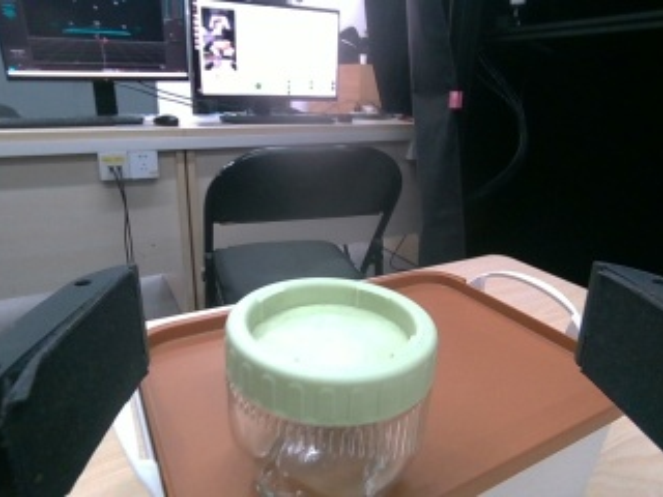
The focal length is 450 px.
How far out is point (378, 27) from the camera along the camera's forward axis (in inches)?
79.98

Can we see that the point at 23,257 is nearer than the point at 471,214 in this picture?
Yes

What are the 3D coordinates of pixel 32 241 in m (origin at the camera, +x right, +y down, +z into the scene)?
(-0.881, -0.021, 1.288)

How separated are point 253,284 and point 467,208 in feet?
2.813

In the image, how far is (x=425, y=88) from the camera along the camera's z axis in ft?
4.890

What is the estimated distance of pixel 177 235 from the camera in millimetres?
1496

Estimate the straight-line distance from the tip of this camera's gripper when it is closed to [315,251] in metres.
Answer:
1.182

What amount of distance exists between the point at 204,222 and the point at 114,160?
571mm

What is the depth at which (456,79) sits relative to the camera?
4.662 feet

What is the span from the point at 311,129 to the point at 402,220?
557mm

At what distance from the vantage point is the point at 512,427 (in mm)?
220

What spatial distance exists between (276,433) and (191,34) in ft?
5.637

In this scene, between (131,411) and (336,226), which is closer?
(131,411)

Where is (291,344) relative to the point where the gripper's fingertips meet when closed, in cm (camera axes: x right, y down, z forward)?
(-2.1, 2.9, 5.5)

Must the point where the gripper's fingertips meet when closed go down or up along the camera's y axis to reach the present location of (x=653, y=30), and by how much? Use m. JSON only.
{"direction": "up", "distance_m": 0.505}

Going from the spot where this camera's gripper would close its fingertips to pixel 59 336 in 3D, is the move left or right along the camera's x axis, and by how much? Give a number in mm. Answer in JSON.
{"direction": "left", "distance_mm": 46}

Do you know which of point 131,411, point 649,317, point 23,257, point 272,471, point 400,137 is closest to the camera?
point 649,317

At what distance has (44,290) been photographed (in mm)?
1350

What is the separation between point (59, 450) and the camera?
6.4 cm

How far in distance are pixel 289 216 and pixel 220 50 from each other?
0.971 metres

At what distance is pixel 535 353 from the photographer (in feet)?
0.933

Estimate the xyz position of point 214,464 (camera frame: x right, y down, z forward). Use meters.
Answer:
(-0.050, 0.093, 0.191)

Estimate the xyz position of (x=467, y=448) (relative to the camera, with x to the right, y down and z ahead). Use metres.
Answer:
(0.062, 0.091, 0.206)

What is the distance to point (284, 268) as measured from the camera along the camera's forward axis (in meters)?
1.166

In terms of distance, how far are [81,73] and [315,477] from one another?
173.7 cm

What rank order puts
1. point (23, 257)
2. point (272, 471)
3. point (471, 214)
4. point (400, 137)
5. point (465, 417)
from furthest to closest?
point (400, 137) > point (471, 214) > point (23, 257) > point (465, 417) > point (272, 471)

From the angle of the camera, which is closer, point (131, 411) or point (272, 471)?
point (272, 471)
